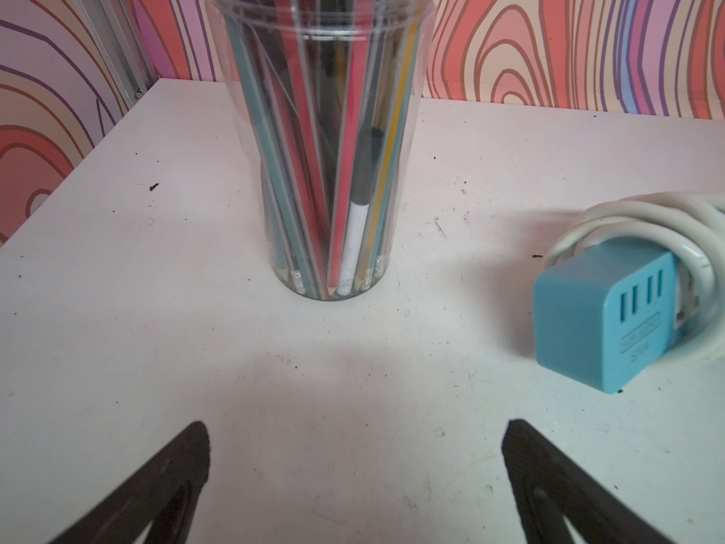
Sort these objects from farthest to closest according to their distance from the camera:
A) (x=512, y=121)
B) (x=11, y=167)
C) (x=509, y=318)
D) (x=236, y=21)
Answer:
(x=512, y=121), (x=11, y=167), (x=509, y=318), (x=236, y=21)

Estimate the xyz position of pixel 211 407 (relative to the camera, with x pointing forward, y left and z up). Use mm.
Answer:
(151, 76, -63)

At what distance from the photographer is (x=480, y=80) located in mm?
384

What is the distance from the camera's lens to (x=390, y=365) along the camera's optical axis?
170mm

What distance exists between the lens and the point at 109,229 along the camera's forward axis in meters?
0.211

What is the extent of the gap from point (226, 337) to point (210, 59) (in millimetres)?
354

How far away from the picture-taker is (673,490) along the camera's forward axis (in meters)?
0.146

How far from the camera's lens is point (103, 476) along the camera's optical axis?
132mm

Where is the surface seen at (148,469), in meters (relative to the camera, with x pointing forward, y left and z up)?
(0.073, 0.052, -0.045)

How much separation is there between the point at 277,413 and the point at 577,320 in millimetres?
145

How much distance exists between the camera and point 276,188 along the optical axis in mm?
133

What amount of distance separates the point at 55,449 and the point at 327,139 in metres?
0.178

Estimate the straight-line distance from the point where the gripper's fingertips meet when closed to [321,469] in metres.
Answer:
0.059

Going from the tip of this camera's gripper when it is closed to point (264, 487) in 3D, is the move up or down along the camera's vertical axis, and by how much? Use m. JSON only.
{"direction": "down", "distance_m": 0.040}

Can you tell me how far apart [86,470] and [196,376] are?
53 millimetres

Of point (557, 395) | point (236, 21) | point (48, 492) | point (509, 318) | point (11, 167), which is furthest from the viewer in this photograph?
point (11, 167)

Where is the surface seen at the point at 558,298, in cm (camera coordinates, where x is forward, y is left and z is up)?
(14.1, -8.9, -1.1)

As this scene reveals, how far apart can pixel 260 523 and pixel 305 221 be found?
4.84 inches

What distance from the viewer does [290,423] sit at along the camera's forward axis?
0.491 ft

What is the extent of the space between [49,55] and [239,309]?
0.300 meters

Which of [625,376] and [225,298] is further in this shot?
[225,298]

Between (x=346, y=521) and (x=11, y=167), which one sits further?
(x=11, y=167)

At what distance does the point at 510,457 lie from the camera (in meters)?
0.093

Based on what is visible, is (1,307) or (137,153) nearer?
(1,307)

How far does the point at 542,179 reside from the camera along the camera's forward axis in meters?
0.282

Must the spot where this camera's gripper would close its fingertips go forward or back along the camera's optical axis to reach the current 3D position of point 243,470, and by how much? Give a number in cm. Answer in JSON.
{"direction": "forward", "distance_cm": 4.1}

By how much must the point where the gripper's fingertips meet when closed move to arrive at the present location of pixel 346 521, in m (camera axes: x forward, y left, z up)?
(0.034, 0.005, -0.050)
